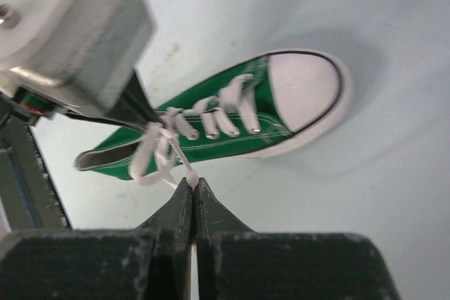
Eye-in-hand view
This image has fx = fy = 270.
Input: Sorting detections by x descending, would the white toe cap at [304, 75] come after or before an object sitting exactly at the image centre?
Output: before
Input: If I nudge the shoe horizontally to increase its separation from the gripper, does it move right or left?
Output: right
